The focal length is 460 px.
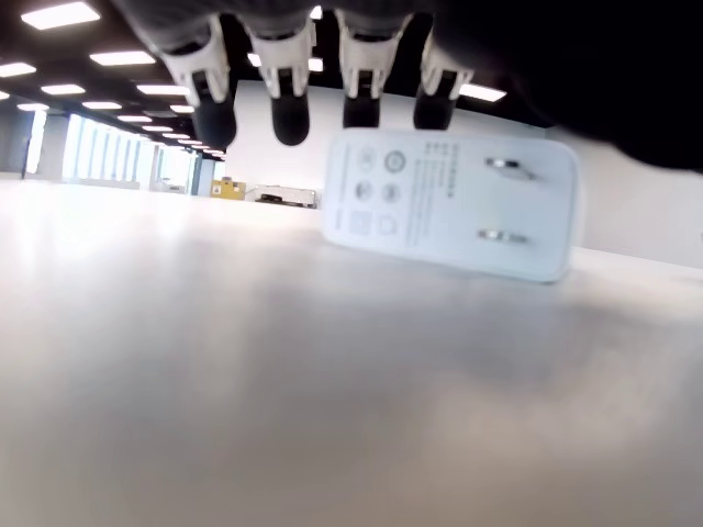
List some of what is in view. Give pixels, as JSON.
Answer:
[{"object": "white charger", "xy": [450, 205]}]

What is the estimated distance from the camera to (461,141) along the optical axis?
0.10m
